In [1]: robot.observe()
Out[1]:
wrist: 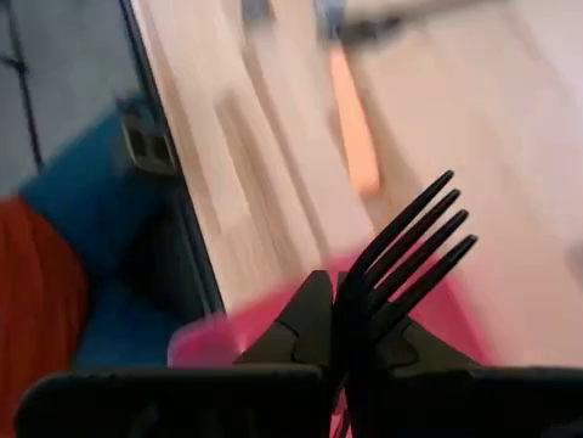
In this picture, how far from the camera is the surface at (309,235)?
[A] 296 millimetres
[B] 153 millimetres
A
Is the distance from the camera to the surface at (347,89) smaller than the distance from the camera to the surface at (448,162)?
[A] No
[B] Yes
A
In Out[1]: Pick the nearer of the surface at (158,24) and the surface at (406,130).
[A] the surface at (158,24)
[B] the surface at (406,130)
B
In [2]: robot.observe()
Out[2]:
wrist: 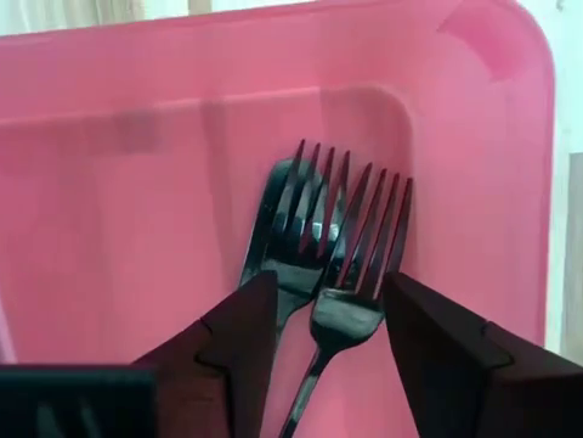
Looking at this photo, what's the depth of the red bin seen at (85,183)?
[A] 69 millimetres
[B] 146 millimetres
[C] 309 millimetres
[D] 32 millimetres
B
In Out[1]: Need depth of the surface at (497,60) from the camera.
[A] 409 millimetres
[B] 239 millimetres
B
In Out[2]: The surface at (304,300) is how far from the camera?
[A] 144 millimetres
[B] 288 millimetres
A
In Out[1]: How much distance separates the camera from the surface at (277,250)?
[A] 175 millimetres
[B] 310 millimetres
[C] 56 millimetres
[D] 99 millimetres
B
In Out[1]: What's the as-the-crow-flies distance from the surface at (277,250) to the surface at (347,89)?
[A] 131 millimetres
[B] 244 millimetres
A
